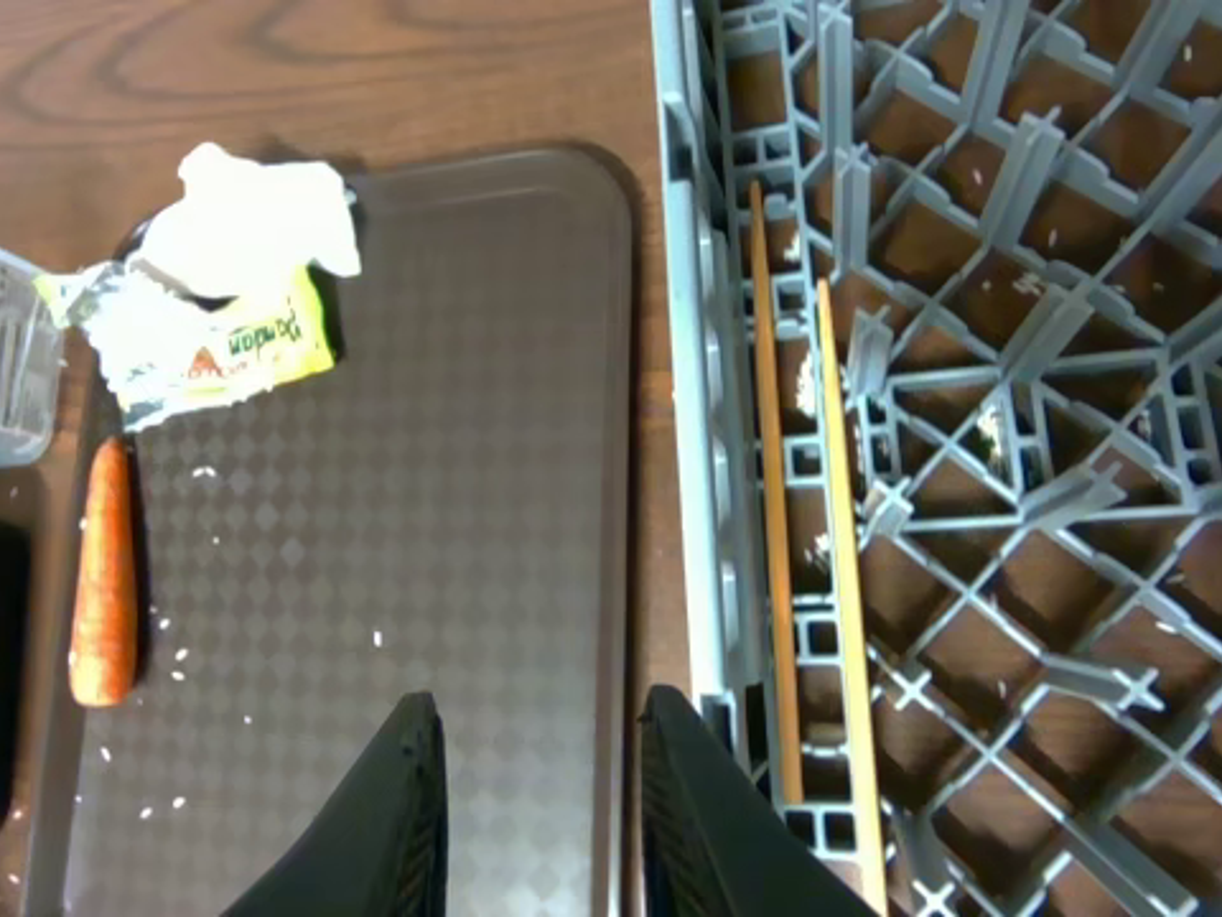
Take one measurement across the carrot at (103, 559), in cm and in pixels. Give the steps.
Real span ≈ 13.3 cm
Edge pixels: (103, 444), (103, 706)
Span in pixels = 706 - 444 = 262 px
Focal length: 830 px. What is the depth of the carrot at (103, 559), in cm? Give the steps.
Distance = focal length * real span / span in pixels = 830 * 13.3 / 262 = 42.1 cm
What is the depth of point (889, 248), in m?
0.33
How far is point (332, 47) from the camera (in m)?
0.45
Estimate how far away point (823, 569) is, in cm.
31.5
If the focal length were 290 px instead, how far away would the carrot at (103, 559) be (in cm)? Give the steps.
Distance = focal length * real span / span in pixels = 290 * 13.3 / 262 = 14.7 cm
